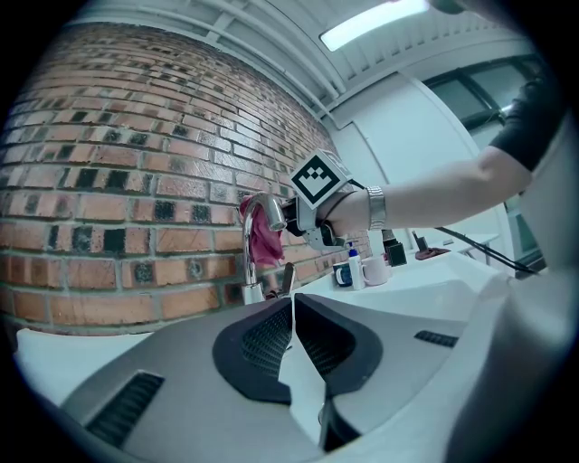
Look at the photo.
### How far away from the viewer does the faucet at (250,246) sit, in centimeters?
about 26.4 centimeters

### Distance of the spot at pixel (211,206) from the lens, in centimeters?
about 30.2 centimeters

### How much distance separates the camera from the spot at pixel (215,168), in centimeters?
about 33.2 centimeters

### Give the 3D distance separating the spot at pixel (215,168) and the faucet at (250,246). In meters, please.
about 0.249 meters

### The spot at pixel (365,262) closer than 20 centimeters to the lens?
no

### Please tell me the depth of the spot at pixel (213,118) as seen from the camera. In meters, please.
about 0.355 meters

